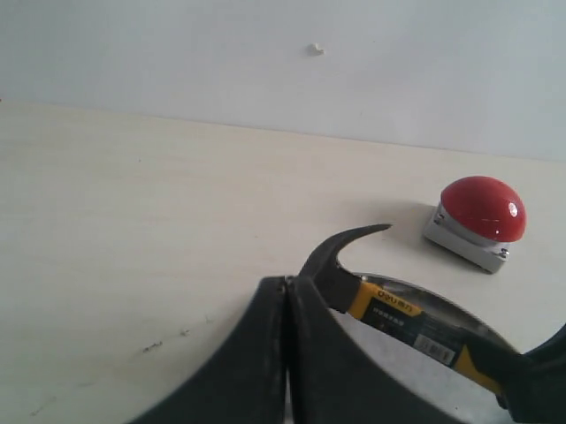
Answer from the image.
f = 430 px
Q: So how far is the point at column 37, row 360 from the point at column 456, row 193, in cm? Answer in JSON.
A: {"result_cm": 41.8}
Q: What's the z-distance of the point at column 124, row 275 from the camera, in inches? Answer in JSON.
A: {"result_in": 14.9}
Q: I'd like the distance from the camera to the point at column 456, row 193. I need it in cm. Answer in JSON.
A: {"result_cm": 48.0}
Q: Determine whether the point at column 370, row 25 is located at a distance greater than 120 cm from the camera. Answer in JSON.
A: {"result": false}
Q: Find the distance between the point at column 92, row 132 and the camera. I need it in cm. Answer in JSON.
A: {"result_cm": 55.7}
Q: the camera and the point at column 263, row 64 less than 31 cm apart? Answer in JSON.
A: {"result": false}
